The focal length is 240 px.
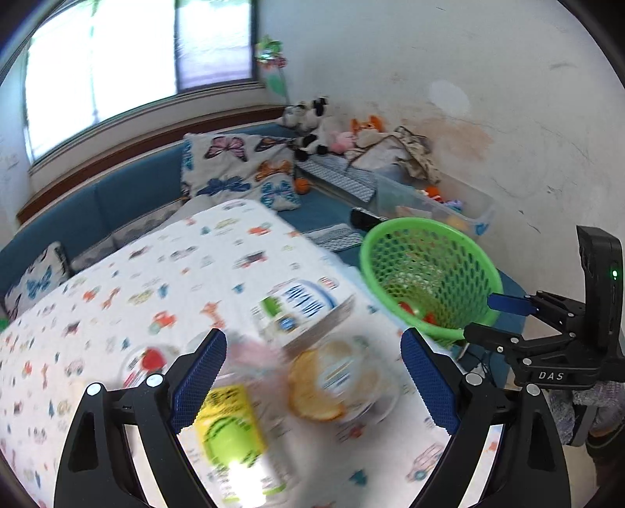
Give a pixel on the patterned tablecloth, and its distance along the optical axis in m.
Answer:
(129,281), 0.341 m

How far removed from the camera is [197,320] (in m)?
0.291

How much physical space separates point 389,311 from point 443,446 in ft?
0.624

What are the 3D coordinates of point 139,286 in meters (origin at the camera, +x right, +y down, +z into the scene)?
(-0.294, 0.035, 0.334)

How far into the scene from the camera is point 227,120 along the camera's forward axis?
124.3 centimetres

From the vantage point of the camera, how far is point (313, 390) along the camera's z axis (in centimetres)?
20.1

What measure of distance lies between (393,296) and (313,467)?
47.7 centimetres

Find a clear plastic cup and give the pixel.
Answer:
(332,383)

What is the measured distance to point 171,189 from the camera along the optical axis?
1001 mm

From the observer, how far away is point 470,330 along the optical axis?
0.532 ft

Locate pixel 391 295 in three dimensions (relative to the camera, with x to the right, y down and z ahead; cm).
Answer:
(20.1, 7.4, 57.6)

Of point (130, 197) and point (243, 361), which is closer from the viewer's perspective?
point (243, 361)

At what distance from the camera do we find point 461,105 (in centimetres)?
63.8

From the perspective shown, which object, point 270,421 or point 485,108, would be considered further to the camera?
point 485,108

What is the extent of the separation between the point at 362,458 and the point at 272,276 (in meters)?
0.272

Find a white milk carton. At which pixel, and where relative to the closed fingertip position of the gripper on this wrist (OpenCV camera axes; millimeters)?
(300, 308), offset (-11, 11, 127)

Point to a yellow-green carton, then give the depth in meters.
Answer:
(231, 437), 0.145 meters

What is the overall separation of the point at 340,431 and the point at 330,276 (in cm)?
21.6

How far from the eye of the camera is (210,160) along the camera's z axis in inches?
38.55

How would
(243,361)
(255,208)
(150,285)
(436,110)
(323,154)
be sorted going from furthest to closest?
(323,154), (436,110), (255,208), (150,285), (243,361)

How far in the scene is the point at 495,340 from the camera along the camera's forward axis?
0.138 meters
